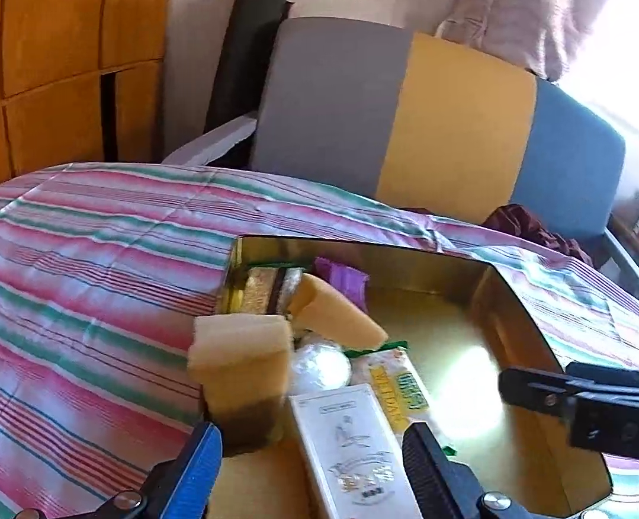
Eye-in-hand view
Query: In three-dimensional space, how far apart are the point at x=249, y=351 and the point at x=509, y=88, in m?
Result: approx. 1.052 meters
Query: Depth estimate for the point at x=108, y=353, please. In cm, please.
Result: approx. 26.1 centimeters
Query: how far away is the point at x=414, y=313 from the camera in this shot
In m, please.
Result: approx. 0.360 meters
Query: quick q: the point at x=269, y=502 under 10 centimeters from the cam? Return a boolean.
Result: false
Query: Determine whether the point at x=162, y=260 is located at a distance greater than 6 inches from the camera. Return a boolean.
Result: true
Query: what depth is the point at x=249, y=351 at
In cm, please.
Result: approx. 18.7 centimeters
